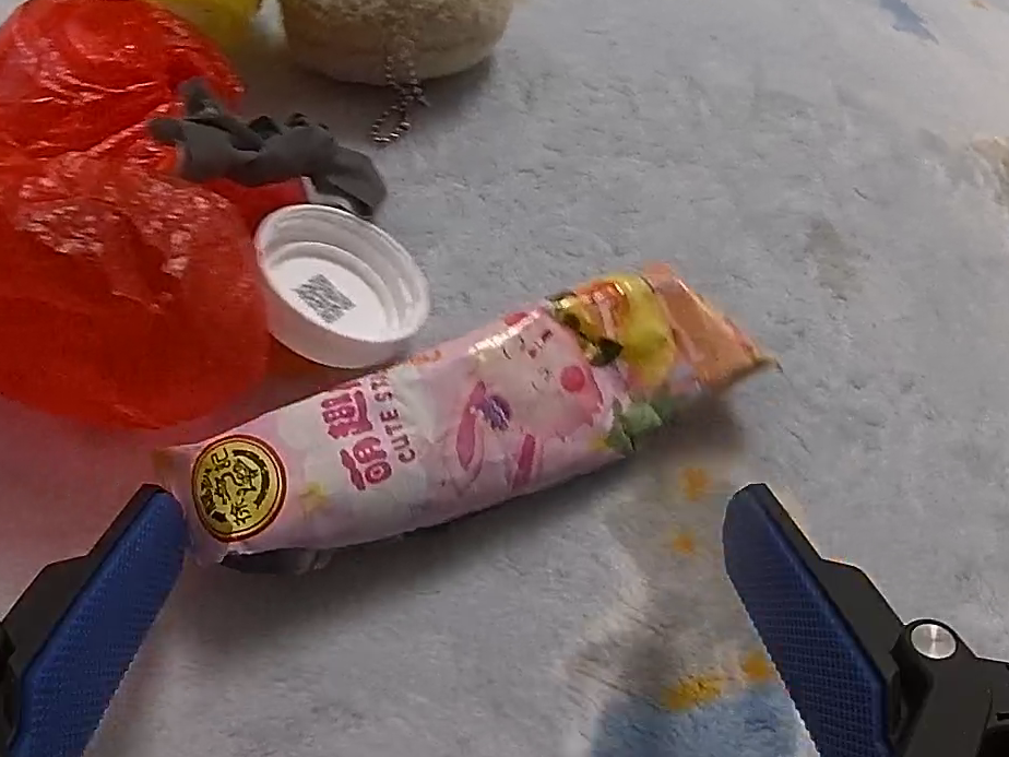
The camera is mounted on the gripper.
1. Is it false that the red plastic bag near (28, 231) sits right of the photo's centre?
yes
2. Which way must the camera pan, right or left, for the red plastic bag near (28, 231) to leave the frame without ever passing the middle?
right
